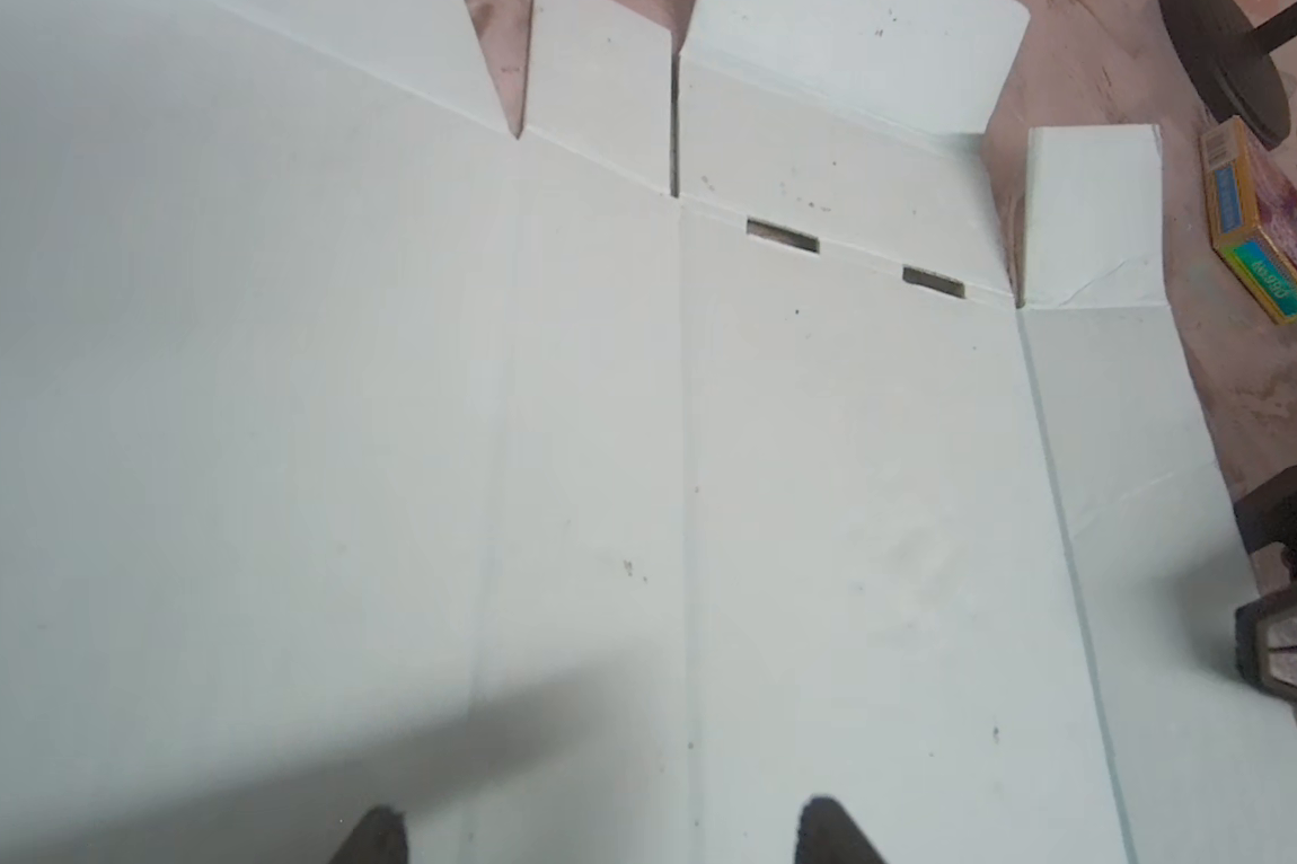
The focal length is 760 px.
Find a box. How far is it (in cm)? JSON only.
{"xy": [1258, 234], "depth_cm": 35.2}
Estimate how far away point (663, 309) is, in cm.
15.8
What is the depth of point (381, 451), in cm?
11.8
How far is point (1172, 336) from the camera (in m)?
0.22
